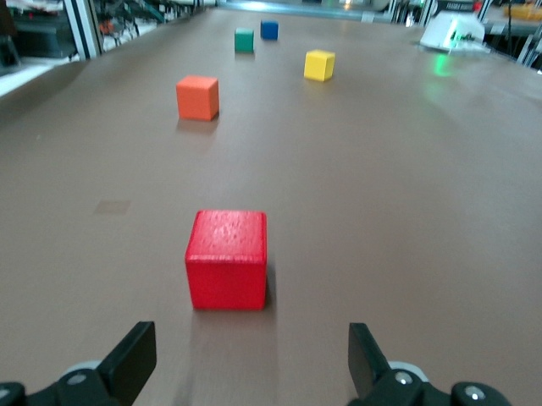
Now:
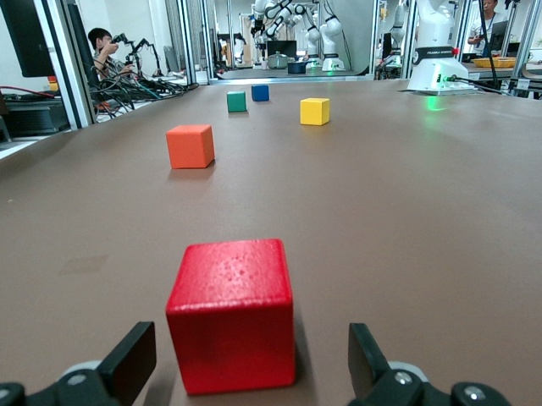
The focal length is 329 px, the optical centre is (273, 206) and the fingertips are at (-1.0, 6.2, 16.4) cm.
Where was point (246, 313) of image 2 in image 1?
[236, 265]
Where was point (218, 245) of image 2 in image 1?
[219, 212]
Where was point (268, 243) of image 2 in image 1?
[255, 215]
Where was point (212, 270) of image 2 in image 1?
[215, 232]
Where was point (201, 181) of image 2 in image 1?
[206, 135]
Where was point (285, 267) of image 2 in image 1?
[265, 236]
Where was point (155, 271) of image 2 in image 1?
[168, 219]
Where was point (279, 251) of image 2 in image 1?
[262, 223]
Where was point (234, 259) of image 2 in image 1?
[230, 225]
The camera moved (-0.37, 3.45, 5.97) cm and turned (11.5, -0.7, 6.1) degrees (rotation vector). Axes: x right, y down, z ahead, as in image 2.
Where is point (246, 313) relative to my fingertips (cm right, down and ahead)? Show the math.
In image 1: (236, 265)
Lens distortion: small
Without the rotation = (236, 265) rotated by (-11.5, 0.7, -6.1) degrees = (248, 340)
Disparity in y = 340 - 313 = 27 px
Pixels from centre = 340 - 206 = 134 px
Depth = (focal length · move down - pixels from centre · move ahead) / disparity = (329 · 3.45 - 134 · 5.97) / 27 = (1135.05 - 799.98) / 27 = 335.07 / 27 = 12.4 cm
Right of the camera = (x - centre x) · depth / focal length = (246 - 273) · 12.4 / 329 = -1.0 cm
Down from the camera = (y - centre y) · depth / focal length = (313 - 206) · 12.4 / 329 = 4.0 cm
Offset = (right, down, depth) - fingertips = (-1.0, 4.0, 12.4) - (-1.0, 6.2, 16.4) = (0.0, -2.2, -4.0) cm
Between the fingers? no
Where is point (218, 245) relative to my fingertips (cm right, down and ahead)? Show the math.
In image 1: (219, 212)
Lens distortion: small
Without the rotation = (219, 212) rotated by (-11.5, 0.7, -6.1) degrees = (226, 285)
Disparity in y = 285 - 245 = 40 px
Pixels from centre = 285 - 206 = 79 px
Depth = (focal length · move down - pixels from centre · move ahead) / disparity = (329 · 3.45 - 79 · 5.97) / 40 = (1135.05 - 471.63) / 40 = 663.42 / 40 = 16.6 cm
Right of the camera = (x - centre x) · depth / focal length = (218 - 273) · 16.6 / 329 = -2.8 cm
Down from the camera = (y - centre y) · depth / focal length = (245 - 206) · 16.6 / 329 = 2.0 cm
Offset = (right, down, depth) - fingertips = (-2.8, 2.0, 16.6) - (-1.0, 6.2, 16.4) = (-1.8, -4.2, 0.2) cm
Between the fingers? no
